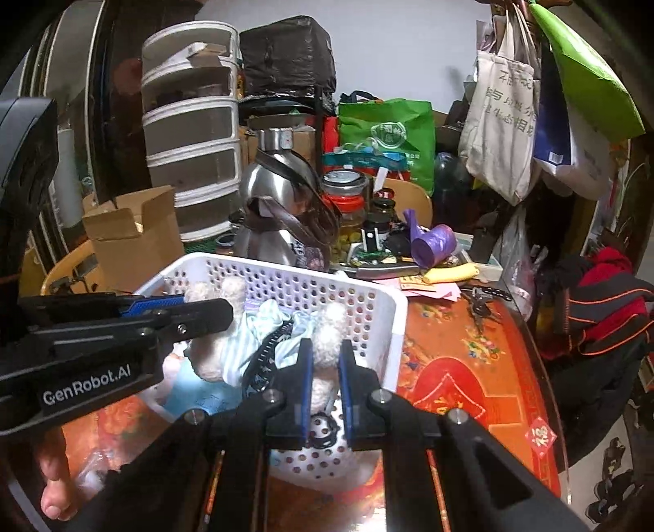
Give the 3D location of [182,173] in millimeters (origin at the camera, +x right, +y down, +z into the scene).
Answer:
(-300, -229, 437)

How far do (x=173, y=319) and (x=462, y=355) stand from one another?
1.226 ft

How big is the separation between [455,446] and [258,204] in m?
0.336

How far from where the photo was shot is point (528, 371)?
28.3 centimetres

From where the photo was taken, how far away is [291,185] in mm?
316

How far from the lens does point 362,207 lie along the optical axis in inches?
18.58

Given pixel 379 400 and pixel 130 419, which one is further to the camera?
pixel 130 419

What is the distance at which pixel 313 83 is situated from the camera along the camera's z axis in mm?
699

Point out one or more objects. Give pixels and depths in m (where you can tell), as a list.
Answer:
- pale blue striped shirt (262, 332): 0.152 m
- orange patterned table (458, 368): 0.308 m
- black cord (266, 360)
- basket (393, 327): 0.214 m

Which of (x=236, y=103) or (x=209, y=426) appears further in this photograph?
(x=236, y=103)

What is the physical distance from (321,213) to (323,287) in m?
0.108

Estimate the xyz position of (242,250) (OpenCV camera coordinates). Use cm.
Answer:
(-12.2, -4.6, 36.1)

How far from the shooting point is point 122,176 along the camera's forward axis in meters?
0.720

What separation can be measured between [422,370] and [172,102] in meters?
0.734

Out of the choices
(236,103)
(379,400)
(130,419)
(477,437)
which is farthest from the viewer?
(236,103)

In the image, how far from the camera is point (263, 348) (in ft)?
0.481

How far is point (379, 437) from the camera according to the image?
0.217ft

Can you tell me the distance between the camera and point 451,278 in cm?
43.7
